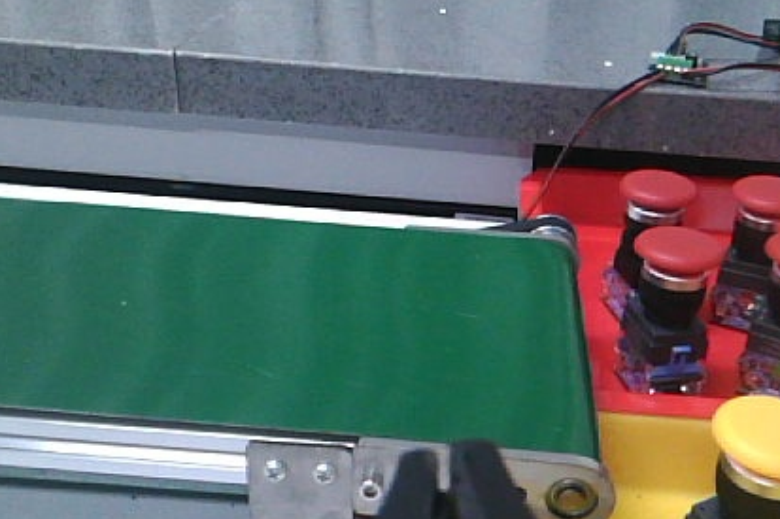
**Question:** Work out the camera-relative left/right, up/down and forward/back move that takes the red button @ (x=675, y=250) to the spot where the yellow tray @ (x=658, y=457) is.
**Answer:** Left: 0.013 m, down: 0.084 m, back: 0.022 m.

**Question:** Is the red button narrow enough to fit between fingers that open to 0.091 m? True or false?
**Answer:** True.

